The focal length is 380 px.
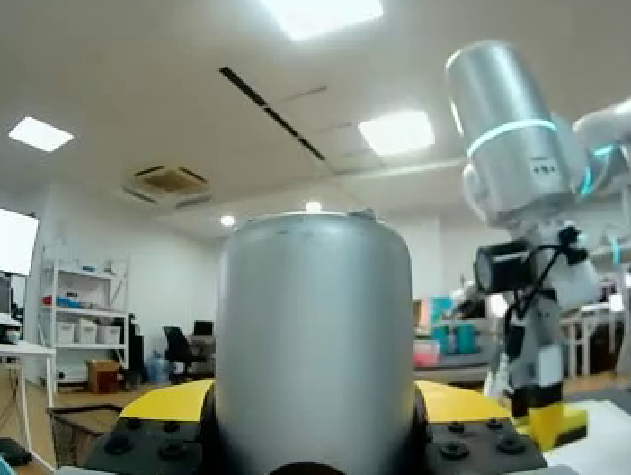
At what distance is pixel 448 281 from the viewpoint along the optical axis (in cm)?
505.6

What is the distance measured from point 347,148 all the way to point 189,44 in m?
1.95

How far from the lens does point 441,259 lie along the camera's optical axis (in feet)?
16.90

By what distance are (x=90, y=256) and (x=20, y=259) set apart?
301.8 cm

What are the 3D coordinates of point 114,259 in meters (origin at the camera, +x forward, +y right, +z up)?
(4.782, -2.802, -0.335)

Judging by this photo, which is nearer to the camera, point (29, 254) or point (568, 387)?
point (29, 254)

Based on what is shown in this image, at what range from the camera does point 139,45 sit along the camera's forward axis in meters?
2.11

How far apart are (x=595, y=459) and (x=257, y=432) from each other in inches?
17.36

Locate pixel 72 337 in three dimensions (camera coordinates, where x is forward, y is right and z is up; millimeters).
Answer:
(3732, -2861, -1205)

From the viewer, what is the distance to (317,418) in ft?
0.24

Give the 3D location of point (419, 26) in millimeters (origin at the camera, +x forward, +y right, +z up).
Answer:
(2064, 653, 1323)

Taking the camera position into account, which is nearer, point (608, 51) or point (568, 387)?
point (608, 51)

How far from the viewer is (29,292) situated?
12.249 ft

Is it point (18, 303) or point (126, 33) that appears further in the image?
point (18, 303)

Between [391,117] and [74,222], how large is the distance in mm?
4091

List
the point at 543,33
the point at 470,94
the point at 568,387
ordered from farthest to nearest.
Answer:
the point at 568,387 > the point at 543,33 > the point at 470,94

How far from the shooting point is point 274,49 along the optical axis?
2.29 metres

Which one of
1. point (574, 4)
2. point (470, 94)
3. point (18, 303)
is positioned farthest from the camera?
point (18, 303)

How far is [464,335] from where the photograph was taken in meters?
1.78

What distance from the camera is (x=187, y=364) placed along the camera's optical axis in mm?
5258

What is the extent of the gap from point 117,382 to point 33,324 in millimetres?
1294

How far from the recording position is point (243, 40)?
2.19m

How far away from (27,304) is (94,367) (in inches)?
47.83
